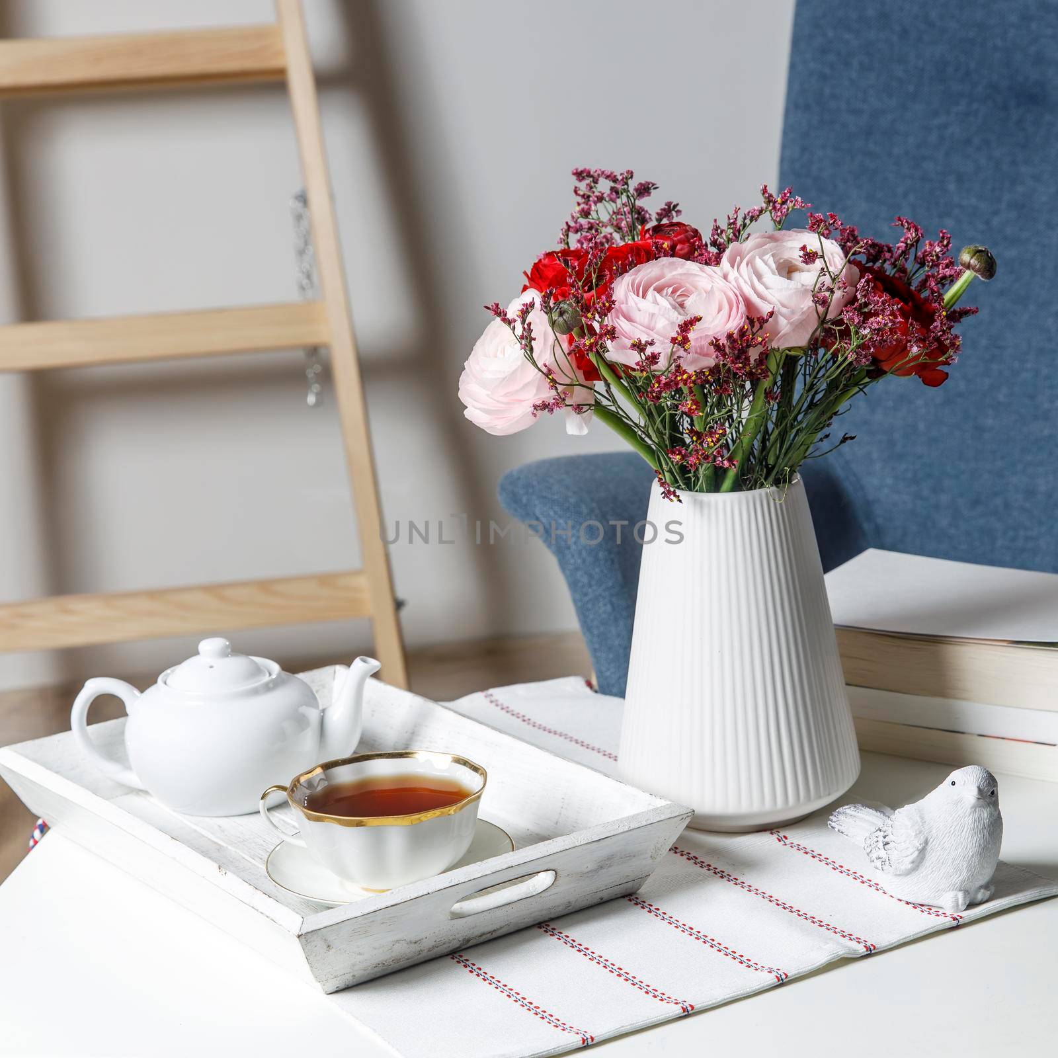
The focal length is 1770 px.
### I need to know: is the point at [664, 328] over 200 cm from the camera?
no

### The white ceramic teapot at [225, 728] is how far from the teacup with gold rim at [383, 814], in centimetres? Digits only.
12.1

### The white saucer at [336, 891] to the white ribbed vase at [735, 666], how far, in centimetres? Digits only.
25.7

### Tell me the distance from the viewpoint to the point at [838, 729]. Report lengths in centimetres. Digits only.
103.2

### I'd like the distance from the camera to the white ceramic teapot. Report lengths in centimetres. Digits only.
100.7

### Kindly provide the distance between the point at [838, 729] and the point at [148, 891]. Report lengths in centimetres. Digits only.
40.7

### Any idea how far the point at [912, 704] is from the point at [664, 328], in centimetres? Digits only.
36.9

